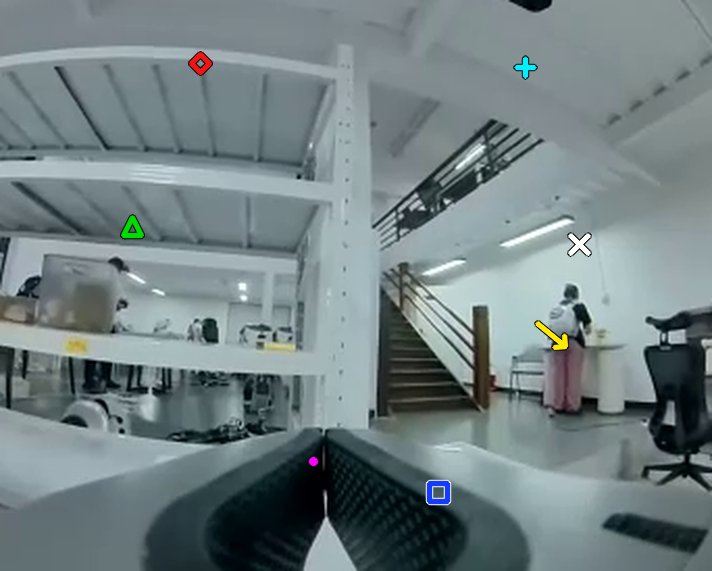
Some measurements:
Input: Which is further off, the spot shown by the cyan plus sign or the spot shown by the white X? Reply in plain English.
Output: For the spot shown by the cyan plus sign versus the spot shown by the white X, the deeper object is the spot shown by the white X.
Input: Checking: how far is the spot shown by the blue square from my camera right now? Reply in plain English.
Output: Measured from the camera, the spot shown by the blue square is 6.9 cm away.
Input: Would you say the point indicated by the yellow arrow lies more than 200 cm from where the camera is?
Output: Yes
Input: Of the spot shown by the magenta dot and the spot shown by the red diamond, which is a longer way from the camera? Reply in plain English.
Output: Checking the spot shown by the magenta dot against the spot shown by the red diamond, the farther from the camera turns out to be the spot shown by the red diamond.
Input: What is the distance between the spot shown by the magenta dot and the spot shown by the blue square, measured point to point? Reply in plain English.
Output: Going straight from the spot shown by the magenta dot to the spot shown by the blue square covers 4.7 cm.
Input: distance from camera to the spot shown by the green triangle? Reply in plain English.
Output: The estimated depth of the spot shown by the green triangle from the camera is 96.1 cm.
